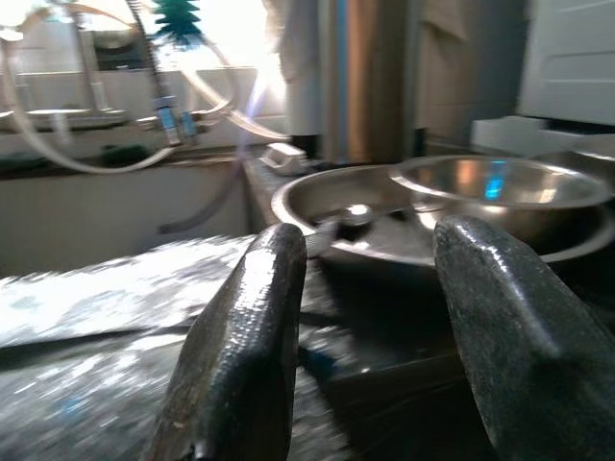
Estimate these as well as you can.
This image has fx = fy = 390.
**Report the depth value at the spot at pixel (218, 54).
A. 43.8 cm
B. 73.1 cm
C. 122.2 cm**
A. 43.8 cm

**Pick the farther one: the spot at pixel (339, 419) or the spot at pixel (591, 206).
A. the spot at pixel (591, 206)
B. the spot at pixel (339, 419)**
A. the spot at pixel (591, 206)

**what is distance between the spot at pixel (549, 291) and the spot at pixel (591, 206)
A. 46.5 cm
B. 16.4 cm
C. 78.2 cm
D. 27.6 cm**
B. 16.4 cm

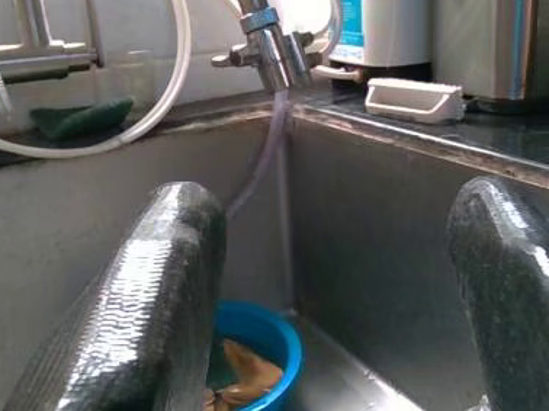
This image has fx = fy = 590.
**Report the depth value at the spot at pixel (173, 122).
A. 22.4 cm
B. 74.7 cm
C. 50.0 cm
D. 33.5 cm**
C. 50.0 cm

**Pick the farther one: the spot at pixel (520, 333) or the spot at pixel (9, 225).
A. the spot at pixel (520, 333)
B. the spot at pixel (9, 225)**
B. the spot at pixel (9, 225)

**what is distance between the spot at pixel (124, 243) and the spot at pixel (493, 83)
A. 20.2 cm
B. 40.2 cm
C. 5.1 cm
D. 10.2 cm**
B. 40.2 cm

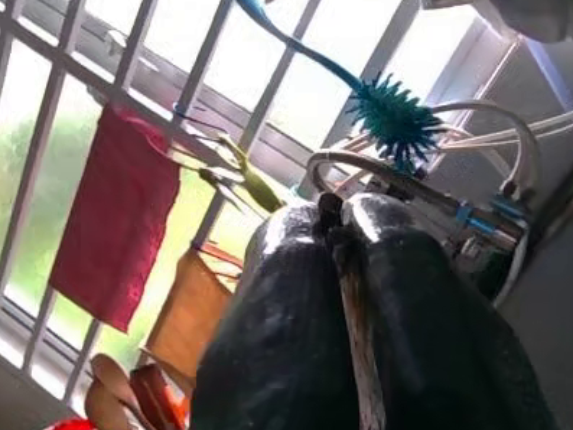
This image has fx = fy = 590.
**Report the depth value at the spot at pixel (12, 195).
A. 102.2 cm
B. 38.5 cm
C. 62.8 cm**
A. 102.2 cm

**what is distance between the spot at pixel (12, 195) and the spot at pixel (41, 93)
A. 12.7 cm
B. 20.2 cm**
B. 20.2 cm

